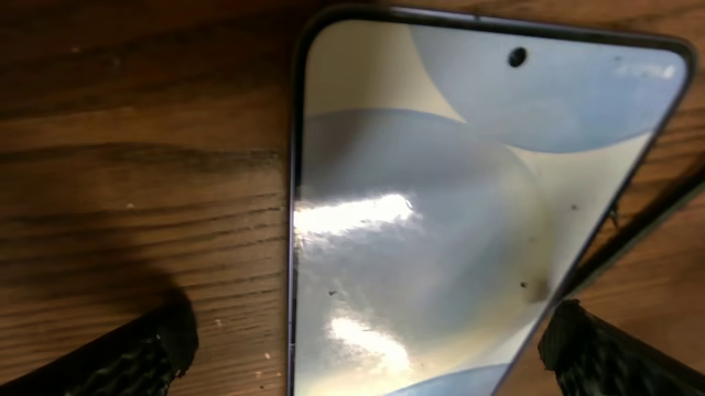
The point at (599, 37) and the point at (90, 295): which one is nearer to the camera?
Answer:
the point at (599, 37)
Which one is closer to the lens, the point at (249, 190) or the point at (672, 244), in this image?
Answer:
the point at (249, 190)
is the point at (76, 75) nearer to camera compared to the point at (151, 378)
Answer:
yes
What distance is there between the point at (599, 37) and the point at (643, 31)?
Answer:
1.6 cm
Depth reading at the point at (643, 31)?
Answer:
7.0 cm
